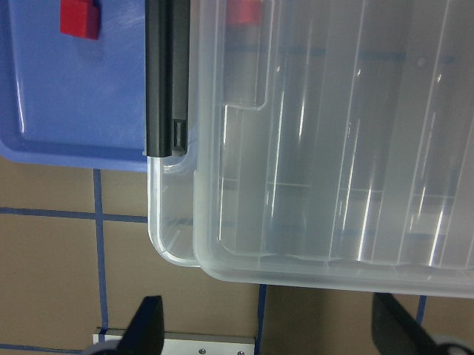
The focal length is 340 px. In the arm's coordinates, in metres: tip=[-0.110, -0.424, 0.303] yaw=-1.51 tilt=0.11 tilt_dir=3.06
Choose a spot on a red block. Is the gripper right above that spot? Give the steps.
Red block: pixel (79, 14)
Where the gripper would land: (253, 169)
Gap right in the image ≈ -0.196 m
Gap up in the image ≈ 0.192 m
Image right, in the arm's axes = (cos(yaw), sin(yaw)) = (cos(-1.51), sin(-1.51)) = (0.061, -0.998)
Image up, in the arm's axes = (-sin(yaw), cos(yaw)) = (0.998, 0.061)
Move = gap right · image right + gap up · image up = -0.196 · (0.061, -0.998) + 0.192 · (0.998, 0.061) = (0.180, 0.207) m
Target = tip + move = (-0.110, -0.424) + (0.180, 0.207) = (0.070, -0.217) m
Length of the move = √(0.180² + 0.207²) = 0.274 m
Lined up (within 0.02 m)? 0.274 ≥ 0.02, so no
